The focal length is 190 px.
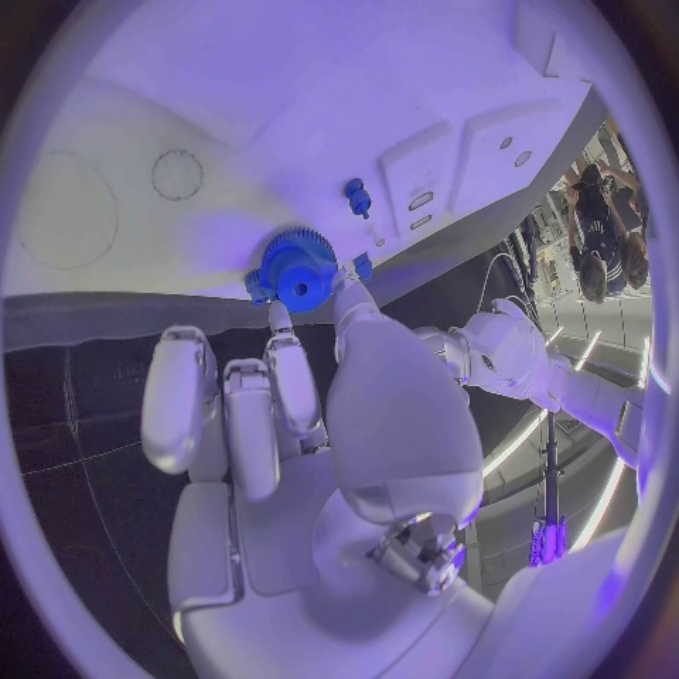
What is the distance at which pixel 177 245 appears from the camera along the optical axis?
8.8cm

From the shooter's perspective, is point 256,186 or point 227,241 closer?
point 256,186

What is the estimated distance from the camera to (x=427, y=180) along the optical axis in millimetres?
115

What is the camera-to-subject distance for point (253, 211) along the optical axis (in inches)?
3.92

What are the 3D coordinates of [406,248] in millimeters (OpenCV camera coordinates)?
(104, -104, 250)

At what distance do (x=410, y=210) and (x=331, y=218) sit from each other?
0.073m

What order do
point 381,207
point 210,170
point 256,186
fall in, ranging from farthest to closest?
point 381,207 > point 256,186 > point 210,170

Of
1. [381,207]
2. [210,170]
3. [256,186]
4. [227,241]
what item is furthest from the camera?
[381,207]

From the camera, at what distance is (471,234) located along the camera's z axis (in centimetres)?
27.6

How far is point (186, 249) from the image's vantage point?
0.095 metres

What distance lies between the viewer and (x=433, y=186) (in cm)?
12.3

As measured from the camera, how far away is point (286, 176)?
88 mm

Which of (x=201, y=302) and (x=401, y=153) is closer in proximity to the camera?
(x=401, y=153)

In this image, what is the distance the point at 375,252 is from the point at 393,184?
4.41 inches

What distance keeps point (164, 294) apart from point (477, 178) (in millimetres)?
287

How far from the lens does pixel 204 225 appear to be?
88mm

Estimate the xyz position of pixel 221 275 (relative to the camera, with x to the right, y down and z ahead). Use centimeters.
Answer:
(-9.3, -4.2, 13.9)

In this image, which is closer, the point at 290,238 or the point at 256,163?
the point at 256,163

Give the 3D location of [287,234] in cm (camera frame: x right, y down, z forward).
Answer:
(-3.3, -6.0, 12.6)

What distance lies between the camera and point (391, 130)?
79 mm

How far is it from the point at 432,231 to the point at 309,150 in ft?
0.653

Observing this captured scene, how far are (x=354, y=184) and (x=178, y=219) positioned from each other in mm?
106

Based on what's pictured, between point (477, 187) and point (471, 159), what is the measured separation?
5.7 cm
